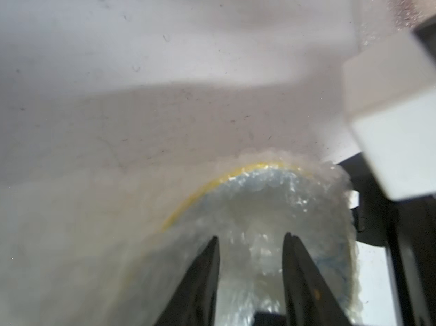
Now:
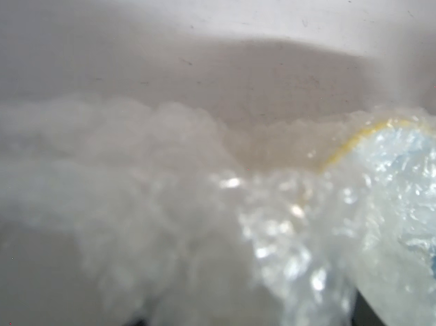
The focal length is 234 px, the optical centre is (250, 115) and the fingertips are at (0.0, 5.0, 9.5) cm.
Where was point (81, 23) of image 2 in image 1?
out of view
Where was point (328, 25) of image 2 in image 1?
[196, 34]
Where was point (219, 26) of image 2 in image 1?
[54, 63]
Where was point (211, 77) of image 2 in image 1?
[53, 117]
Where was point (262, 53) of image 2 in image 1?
[115, 79]
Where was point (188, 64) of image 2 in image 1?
[21, 110]
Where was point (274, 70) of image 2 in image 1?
[133, 94]
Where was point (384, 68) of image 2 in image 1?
[273, 62]
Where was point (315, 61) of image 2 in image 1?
[184, 74]
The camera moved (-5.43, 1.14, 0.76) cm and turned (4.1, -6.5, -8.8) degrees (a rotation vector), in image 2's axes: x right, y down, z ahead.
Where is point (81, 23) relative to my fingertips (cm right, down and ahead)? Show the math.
Match in image 1: out of view, so can't triangulate
Depth ~ 7.9 cm
Right of the camera ~ -5.7 cm
Down from the camera ~ -2.9 cm
Offset = (right, down, depth) - fingertips = (-5.7, -2.9, 7.9) - (0.0, 5.0, 9.5) = (-5.7, -7.9, -1.6) cm
Is that point where the fingertips would close? no
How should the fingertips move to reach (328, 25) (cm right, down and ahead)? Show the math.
Match in image 1: (196, 34)
Lens distortion: small
Without the rotation = (196, 34) rotated by (-4.1, 6.5, 8.8) degrees = (235, 48)
Disparity in x = 235 - 328 = -93 px
Pixels from centre = 235 - 250 = -15 px
Depth = (focal length * move right - pixels from centre * move ahead) / disparity = (234 * (-5.43) - (-15) * 0.76) / (-93) = (-1270.62 - (-11.4)) / (-93) = -1259.22 / (-93) = 13.5 cm
Right of the camera ~ 4.5 cm
Down from the camera ~ -4.9 cm
Offset = (right, down, depth) - fingertips = (4.5, -4.9, 13.5) - (0.0, 5.0, 9.5) = (4.5, -9.9, 4.0) cm
Is that point where the fingertips would close? no
